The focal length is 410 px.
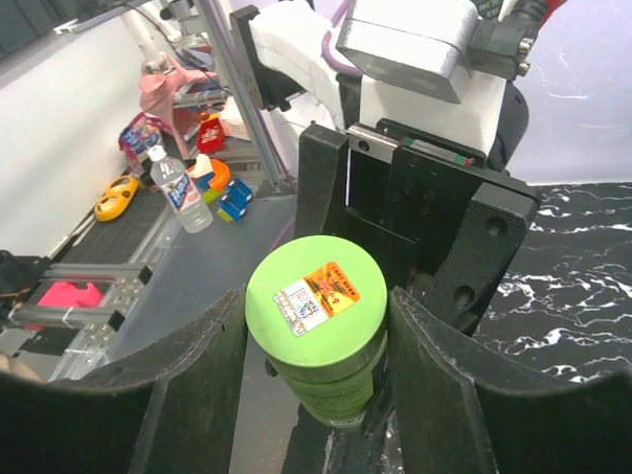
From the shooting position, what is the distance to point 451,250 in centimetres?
16.3

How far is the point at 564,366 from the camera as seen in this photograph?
1.667 feet

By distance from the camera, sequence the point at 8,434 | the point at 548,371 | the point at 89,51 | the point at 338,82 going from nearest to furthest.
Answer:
the point at 8,434 → the point at 338,82 → the point at 548,371 → the point at 89,51

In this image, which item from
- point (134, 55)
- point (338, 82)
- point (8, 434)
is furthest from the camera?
point (134, 55)

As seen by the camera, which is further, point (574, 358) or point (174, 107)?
point (174, 107)

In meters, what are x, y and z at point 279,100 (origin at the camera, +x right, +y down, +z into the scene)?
(-0.043, -0.162, 0.490)

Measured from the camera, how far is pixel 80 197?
2479mm

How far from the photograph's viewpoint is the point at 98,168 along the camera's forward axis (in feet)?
8.55

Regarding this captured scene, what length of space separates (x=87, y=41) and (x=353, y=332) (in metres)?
2.98

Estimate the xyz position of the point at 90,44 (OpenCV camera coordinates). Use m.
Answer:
(-1.367, -1.167, 2.497)

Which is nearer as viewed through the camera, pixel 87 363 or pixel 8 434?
pixel 8 434

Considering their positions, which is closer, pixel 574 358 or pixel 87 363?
pixel 574 358

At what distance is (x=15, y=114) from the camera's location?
2.08 meters

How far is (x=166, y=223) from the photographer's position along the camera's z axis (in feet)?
3.15

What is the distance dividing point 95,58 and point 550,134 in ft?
8.88

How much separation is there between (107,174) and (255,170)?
2060 mm

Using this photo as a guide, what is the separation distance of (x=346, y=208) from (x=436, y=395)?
0.466 ft

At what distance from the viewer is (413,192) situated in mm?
180

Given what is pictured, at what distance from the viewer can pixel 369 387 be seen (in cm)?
16.7

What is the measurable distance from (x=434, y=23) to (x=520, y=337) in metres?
0.53

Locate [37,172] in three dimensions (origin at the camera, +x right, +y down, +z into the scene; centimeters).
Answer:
(-149.4, -34.7, 220.4)

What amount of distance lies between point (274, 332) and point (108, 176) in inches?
114.63

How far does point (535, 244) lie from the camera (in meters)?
0.65
